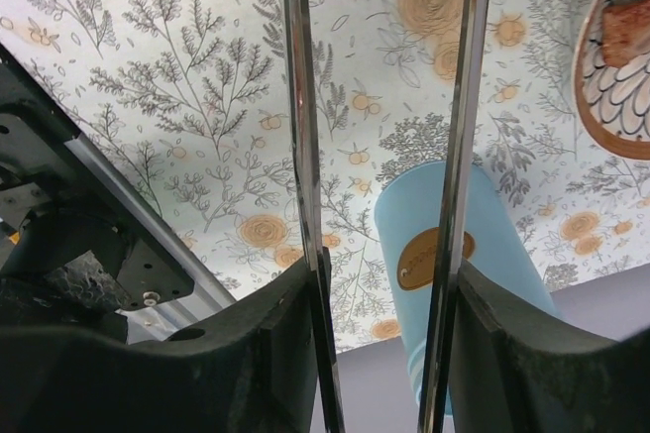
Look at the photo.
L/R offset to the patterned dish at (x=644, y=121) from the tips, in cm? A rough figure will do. Probably 20 cm to the right.
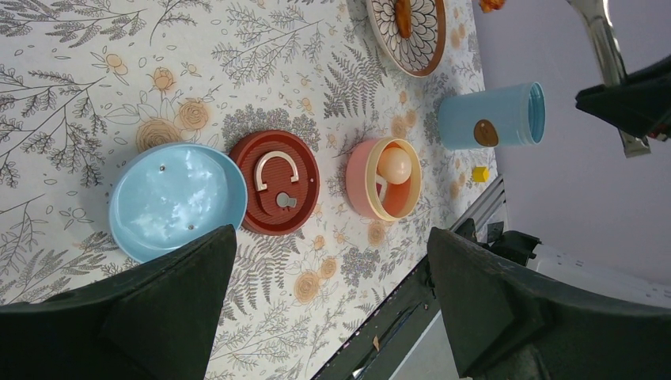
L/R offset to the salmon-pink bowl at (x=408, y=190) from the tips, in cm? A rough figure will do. Probably 11 cm to the right.
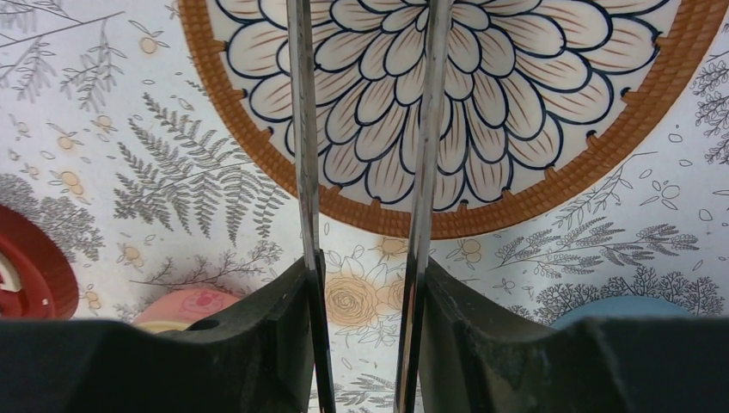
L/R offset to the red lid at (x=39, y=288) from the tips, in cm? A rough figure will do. Probably 23 cm to the left.
